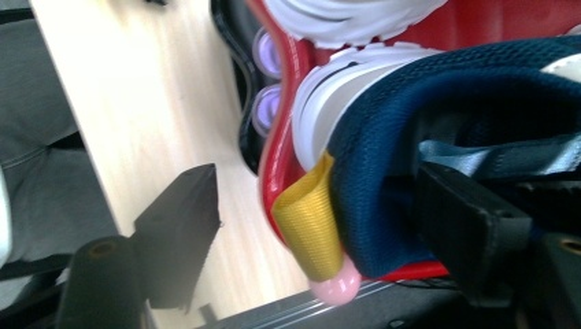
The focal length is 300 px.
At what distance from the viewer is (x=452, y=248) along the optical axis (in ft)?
0.255

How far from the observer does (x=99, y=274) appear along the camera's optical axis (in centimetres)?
5.7

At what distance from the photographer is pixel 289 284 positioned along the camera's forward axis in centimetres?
55.6

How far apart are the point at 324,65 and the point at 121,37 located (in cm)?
38.2

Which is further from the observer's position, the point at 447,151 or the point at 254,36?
the point at 254,36

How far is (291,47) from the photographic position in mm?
160

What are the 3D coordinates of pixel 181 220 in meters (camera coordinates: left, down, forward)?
(0.026, 0.013, 0.071)

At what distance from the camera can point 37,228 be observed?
510 mm

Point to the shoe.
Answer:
[444,124]

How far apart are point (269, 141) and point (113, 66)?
14.10 inches

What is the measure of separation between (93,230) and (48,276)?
0.770 feet

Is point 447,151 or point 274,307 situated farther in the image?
point 274,307

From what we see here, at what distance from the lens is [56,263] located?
0.604m

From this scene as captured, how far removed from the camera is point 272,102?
0.350 meters

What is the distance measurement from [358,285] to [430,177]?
0.104 meters

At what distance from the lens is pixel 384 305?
1.368 m

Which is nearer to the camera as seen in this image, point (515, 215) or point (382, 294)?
point (515, 215)

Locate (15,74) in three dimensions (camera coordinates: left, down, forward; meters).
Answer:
(0.434, -0.141, 0.468)
